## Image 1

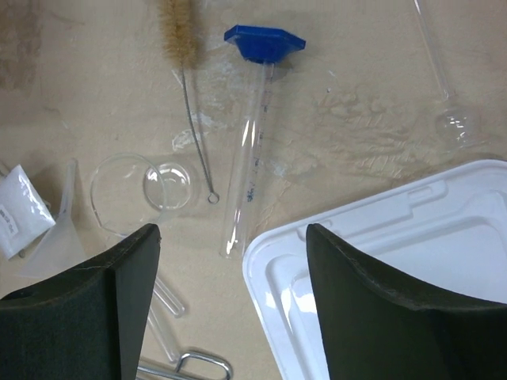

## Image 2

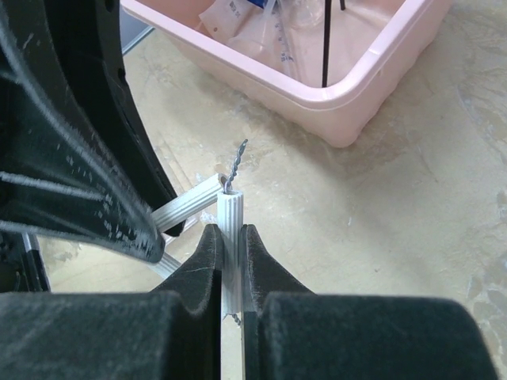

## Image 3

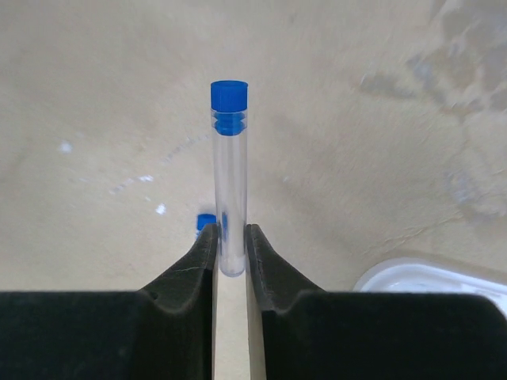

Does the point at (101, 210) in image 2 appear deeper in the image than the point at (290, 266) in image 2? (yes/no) No.
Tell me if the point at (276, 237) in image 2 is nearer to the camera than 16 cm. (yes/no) No.
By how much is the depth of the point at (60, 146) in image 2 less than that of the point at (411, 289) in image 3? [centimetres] 8.3 cm.
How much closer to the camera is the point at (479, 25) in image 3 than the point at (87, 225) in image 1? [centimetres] 11.7 cm.
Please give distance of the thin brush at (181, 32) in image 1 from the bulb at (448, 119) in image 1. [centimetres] Around 20.8 cm.
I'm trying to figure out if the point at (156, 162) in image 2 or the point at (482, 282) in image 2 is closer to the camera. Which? The point at (156, 162) in image 2.
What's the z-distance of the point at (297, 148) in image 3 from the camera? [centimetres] Around 20.8 cm.
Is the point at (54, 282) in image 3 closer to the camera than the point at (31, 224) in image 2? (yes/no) No.
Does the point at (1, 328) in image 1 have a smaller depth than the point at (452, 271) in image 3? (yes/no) Yes.
